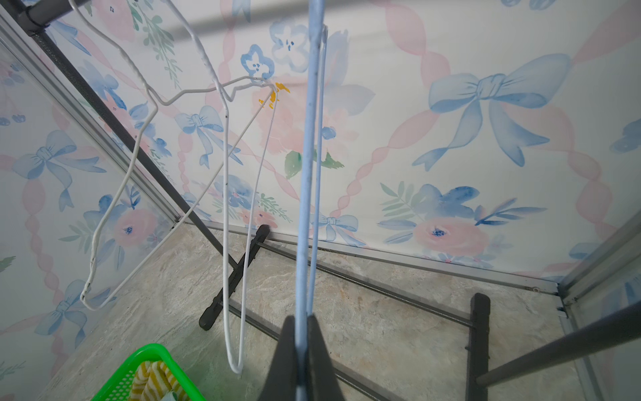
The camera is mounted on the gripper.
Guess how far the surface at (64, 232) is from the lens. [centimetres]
64.4 centimetres.
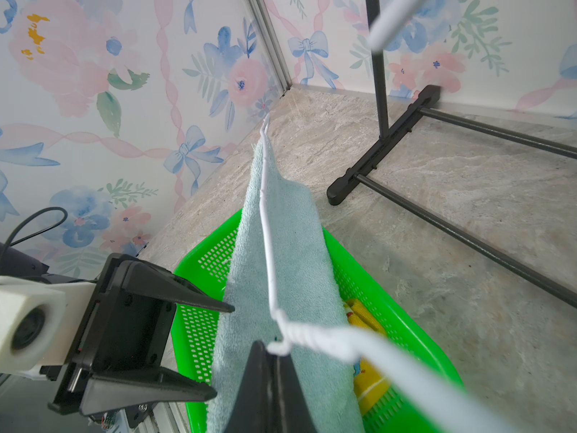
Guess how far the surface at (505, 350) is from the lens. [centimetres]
29.2 centimetres.
